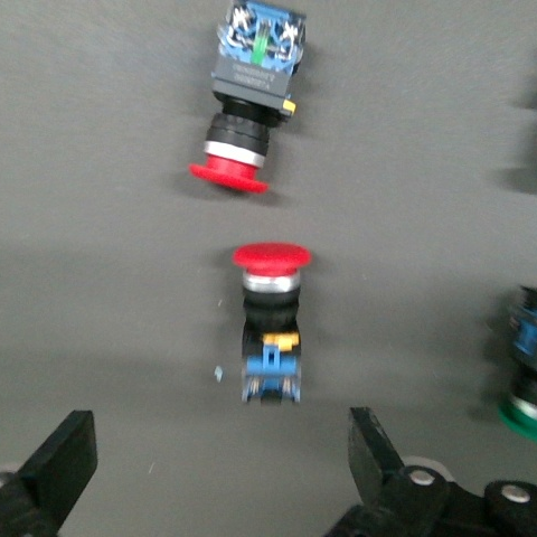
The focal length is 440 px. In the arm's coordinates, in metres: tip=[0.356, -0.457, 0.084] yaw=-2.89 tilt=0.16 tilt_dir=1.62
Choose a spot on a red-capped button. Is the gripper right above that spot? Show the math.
Red-capped button: at (273, 260)
Where the gripper would land: (237, 345)
Error right in the picture ≈ 0.021 m
Error up in the picture ≈ 0.057 m
Picture right, in the arm's axes = (cos(yaw), sin(yaw)) = (cos(-2.89), sin(-2.89)) = (-0.969, -0.249)
Picture up, in the arm's axes = (-sin(yaw), cos(yaw)) = (0.249, -0.969)
Move = error right · picture right + error up · picture up = 0.021 · (-0.969, -0.249) + 0.057 · (0.249, -0.969) = (-0.006, -0.060) m
Goal = tip + move = (0.356, -0.457) + (-0.006, -0.060) = (0.350, -0.517) m
Distance to move = √((-0.006)² + (-0.060)²) = 0.060 m
Lined up (within 0.02 m)? 0.060 ≥ 0.02, so no
